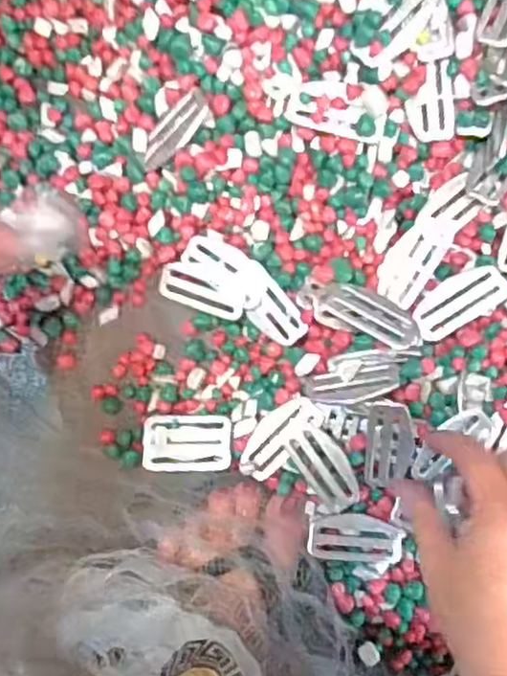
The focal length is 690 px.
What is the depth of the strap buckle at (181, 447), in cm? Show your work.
Endpoints: (141, 443), (231, 443)
Actual span ≈ 5.9 cm
Apparent span = 231 − 141 = 90 px
Depth = focal length × actual span / apparent span = 690 × 5.9 / 90 = 45.2 cm
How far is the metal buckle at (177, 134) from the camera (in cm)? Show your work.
Endpoints: (206, 100), (144, 162)
Actual span ≈ 5.5 cm
Apparent span = √((206 − 144)² + (162 − 100)²) = 88 px
Depth = focal length × actual span / apparent span = 690 × 5.5 / 88 = 43.1 cm
